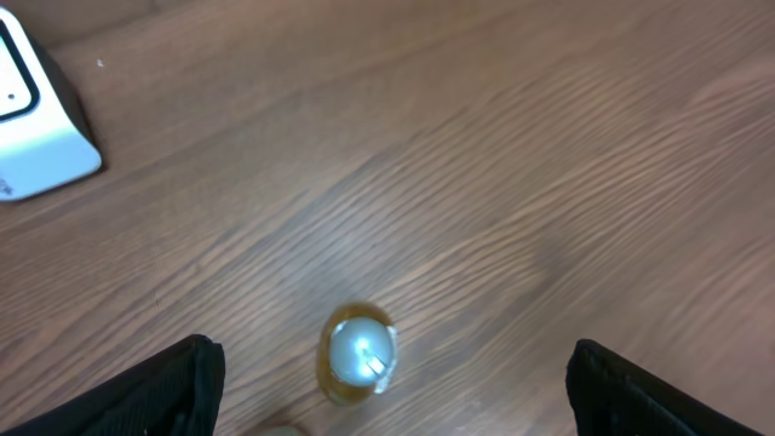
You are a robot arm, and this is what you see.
If the hand keeps moving straight where it points, how far until the fingertips are level with the grey cap located at (361,351)?
(A) 65mm (B) 17mm (C) 34mm (D) 9mm
(A)
The gripper needs to line up with the grey cap located at (361,351); what side-to-side move does that take?
Left: 12mm.
